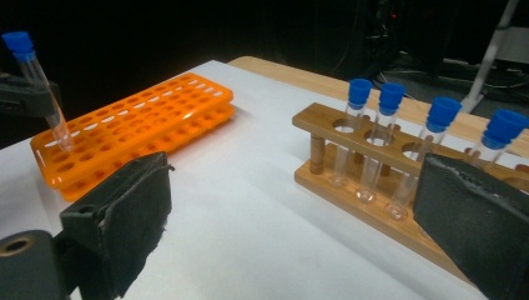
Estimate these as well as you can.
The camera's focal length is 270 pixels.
1. Teleop here, how wide is the blue cap seen at (x=446, y=108) so I can set the jaws in centimeters?
1.5 cm
2. Which of the orange tube rack or the blue cap seen at (x=446, y=108) is the shorter distance from the camera?
A: the blue cap B: the orange tube rack
A
3. What size is the blue cap seen at (x=446, y=108) along its longest edge in centimeters?
2.4 cm
